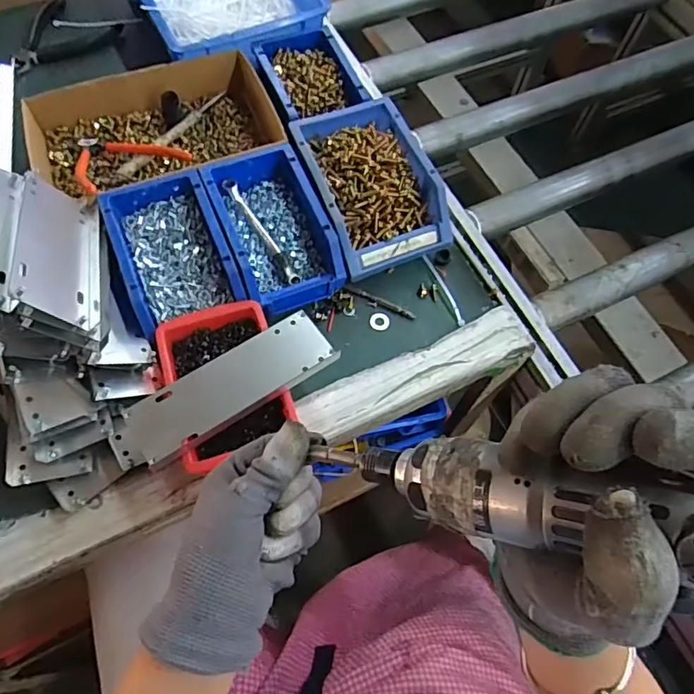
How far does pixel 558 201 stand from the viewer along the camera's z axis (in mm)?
710

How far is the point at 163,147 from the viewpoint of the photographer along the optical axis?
2.028 feet

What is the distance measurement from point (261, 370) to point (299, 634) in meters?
0.374

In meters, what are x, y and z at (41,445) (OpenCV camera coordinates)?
(-0.264, 0.085, 0.451)

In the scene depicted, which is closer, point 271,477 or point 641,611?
point 641,611

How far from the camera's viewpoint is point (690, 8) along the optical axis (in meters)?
0.948

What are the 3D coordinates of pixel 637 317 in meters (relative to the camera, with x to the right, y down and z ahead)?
(0.489, -0.049, 0.877)

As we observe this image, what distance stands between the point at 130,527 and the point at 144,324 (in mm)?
177

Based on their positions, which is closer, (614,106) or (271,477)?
(271,477)

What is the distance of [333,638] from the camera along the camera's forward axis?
65.5cm

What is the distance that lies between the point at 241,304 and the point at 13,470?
0.782 ft

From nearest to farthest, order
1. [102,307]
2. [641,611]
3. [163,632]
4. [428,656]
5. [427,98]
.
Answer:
1. [641,611]
2. [163,632]
3. [102,307]
4. [428,656]
5. [427,98]

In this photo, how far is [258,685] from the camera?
20.70 inches

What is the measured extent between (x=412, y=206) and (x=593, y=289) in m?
0.253

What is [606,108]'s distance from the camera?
1.614 metres

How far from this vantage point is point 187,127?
0.635 m

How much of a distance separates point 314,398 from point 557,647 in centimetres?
30.9

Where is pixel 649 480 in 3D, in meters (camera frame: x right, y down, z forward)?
(0.110, 0.049, 0.189)

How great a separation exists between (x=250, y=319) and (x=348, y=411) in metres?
0.129

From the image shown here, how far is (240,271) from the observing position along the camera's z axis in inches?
19.40

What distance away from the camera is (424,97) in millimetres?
1113

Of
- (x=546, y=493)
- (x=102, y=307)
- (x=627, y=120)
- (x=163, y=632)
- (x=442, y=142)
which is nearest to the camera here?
(x=546, y=493)

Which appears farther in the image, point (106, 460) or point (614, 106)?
point (614, 106)
